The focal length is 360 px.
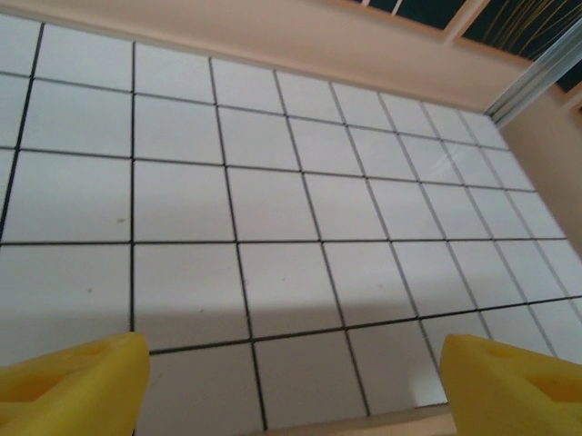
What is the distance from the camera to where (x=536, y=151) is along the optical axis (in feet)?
2.412

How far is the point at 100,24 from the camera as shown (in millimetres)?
468

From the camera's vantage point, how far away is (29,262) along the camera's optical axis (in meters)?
0.288

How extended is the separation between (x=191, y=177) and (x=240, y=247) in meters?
0.096

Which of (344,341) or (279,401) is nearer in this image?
(279,401)

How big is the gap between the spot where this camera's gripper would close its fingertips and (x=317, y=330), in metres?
0.272

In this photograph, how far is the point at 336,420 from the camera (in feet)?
1.029

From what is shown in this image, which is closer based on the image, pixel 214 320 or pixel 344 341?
pixel 214 320

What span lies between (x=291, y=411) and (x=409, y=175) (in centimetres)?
37.8

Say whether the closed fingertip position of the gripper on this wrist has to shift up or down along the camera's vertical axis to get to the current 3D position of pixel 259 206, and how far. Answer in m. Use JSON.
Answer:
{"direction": "up", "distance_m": 0.049}

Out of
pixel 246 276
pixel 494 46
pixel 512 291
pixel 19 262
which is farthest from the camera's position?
pixel 494 46

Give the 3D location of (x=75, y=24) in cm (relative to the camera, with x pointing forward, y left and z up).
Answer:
(44.9, 27.0, 24.8)

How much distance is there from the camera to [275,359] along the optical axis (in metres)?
0.323

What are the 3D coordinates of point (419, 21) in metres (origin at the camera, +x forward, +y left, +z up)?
(0.578, -0.212, 0.323)

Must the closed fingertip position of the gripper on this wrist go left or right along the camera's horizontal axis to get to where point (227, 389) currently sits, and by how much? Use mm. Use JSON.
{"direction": "left", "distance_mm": 52}

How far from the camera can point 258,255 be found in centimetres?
37.3

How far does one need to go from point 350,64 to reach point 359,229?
0.331m

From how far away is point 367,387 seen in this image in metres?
0.341

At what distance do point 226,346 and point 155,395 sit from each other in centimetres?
6.7

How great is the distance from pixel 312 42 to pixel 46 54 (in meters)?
0.365

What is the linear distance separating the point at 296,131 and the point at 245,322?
0.280m

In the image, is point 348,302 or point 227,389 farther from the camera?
point 348,302

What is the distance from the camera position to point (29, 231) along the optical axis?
0.988ft

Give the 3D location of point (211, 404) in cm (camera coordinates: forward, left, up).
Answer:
(28.4, 6.2, -14.7)

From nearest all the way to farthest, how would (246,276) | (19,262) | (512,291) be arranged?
1. (19,262)
2. (246,276)
3. (512,291)

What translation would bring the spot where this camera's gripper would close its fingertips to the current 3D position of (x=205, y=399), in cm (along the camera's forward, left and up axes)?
(19.1, 6.8, -10.9)

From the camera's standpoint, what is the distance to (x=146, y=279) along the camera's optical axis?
0.317 m
